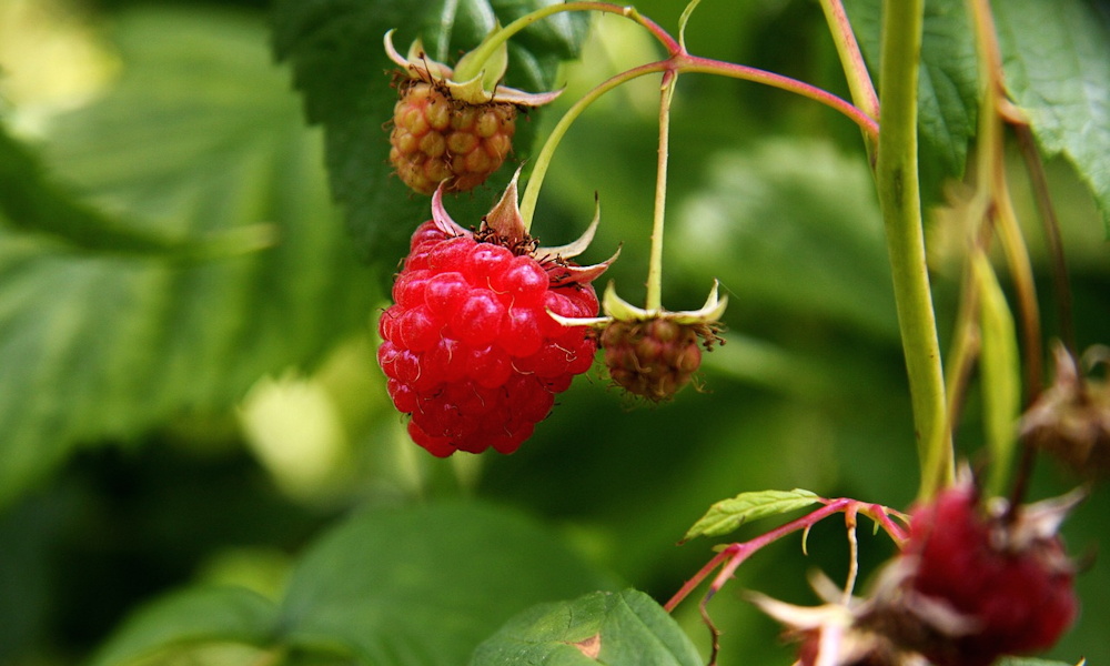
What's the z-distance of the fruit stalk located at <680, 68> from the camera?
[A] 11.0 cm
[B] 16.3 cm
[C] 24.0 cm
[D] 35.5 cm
B
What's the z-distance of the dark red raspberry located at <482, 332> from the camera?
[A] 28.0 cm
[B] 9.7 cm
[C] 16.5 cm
C
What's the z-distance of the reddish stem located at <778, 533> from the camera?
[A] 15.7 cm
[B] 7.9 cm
A
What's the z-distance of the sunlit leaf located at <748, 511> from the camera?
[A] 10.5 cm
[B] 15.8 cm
B
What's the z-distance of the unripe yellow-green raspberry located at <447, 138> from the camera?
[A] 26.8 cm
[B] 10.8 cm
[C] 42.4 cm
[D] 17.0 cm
D
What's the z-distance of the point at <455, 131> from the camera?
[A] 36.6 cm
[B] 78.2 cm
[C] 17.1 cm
C
